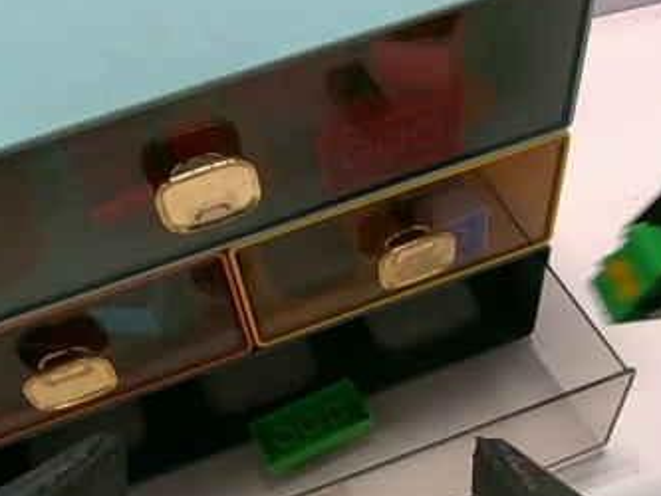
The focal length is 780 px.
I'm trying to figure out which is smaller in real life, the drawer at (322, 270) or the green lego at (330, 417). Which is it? green lego
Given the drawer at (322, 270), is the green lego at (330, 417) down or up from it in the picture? down
